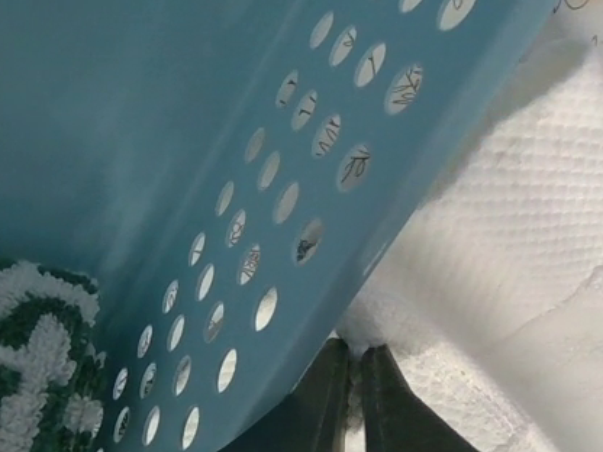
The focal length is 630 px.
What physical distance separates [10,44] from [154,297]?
0.220 ft

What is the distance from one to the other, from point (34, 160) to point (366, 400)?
10.7cm

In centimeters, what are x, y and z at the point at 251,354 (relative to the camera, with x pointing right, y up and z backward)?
(-0.9, -2.4, -11.7)

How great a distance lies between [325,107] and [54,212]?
0.082 meters

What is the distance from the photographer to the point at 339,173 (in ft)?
0.384

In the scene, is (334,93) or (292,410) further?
(334,93)

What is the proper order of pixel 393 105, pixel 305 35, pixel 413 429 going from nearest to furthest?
pixel 413 429 < pixel 393 105 < pixel 305 35

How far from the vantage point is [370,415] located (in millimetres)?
97

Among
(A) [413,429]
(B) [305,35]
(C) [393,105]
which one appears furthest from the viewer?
(B) [305,35]

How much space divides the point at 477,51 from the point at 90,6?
0.096 meters

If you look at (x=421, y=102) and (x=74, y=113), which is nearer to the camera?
(x=421, y=102)

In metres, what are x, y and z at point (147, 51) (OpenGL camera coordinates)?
(-0.037, 0.042, -0.159)

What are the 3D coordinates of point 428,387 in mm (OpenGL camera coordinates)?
(33, -42, -156)

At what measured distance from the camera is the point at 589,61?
165mm

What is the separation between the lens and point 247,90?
6.54 inches

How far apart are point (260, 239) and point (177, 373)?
35 millimetres

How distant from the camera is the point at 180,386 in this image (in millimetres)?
136

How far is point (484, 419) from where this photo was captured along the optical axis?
165mm

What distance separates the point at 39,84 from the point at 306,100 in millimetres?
66

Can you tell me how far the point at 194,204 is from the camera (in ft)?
0.553

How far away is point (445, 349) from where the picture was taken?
0.527 feet

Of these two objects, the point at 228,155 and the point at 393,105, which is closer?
the point at 393,105

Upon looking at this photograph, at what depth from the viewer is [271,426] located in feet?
0.300
